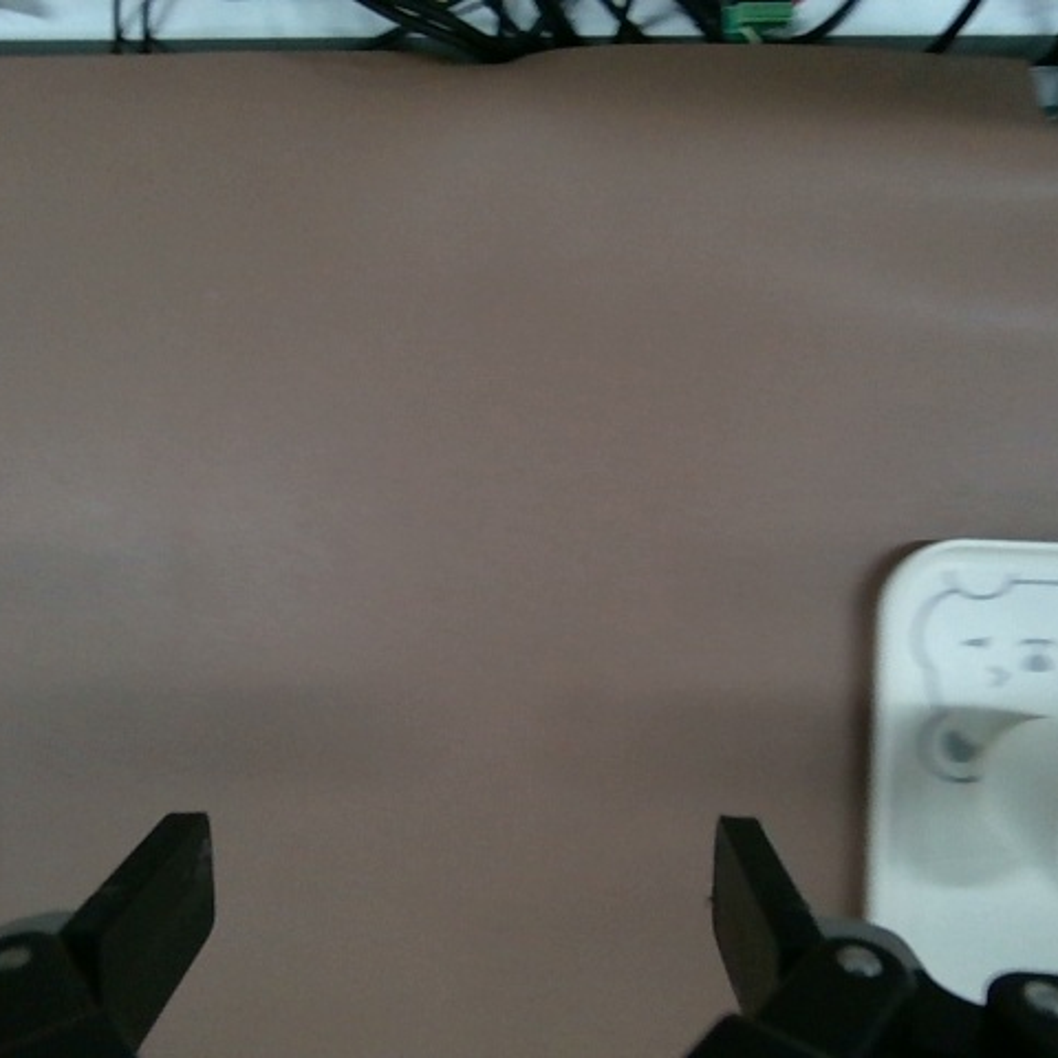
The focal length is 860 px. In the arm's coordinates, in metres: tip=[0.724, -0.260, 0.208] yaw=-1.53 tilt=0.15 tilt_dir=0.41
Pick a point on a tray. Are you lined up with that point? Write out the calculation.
Tray: at (902, 728)
Going straight down, the gripper lands at: (521, 705)
Offset right in the image: about 0.163 m
Offset up in the image: about -0.012 m
Image right, in the arm's axes = (cos(yaw), sin(yaw)) = (cos(-1.53), sin(-1.53)) = (0.041, -0.999)
Image up, in the arm's axes = (-sin(yaw), cos(yaw)) = (0.999, 0.041)
Move = offset right * image right + offset up * image up = 0.163 * (0.041, -0.999) + (-0.012) * (0.999, 0.041) = (-0.005, -0.163) m
Goal = tip + move = (0.724, -0.260) + (-0.005, -0.163) = (0.719, -0.423) m
Length of the move = sqrt((-0.005)^2 + (-0.163)^2) = 0.163 m
Lined up (within 0.02 m)? 0.163 >= 0.02, so no
